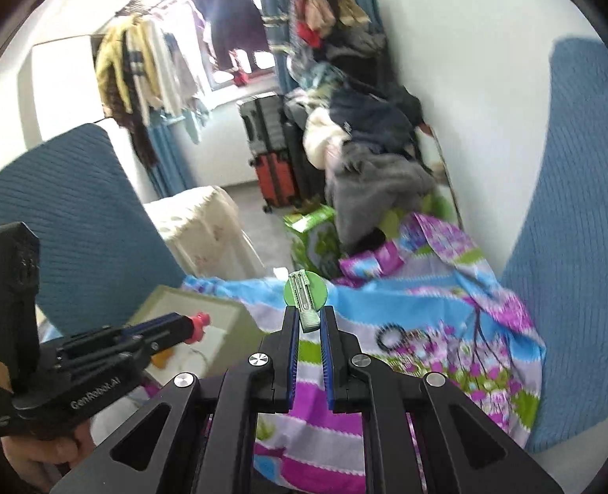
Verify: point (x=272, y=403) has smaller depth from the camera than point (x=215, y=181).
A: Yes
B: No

A: Yes

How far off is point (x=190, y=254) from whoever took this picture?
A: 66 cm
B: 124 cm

A: 66 cm

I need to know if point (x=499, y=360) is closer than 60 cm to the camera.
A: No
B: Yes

B: Yes

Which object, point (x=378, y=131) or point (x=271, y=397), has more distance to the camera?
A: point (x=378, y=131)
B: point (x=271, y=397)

A: point (x=378, y=131)

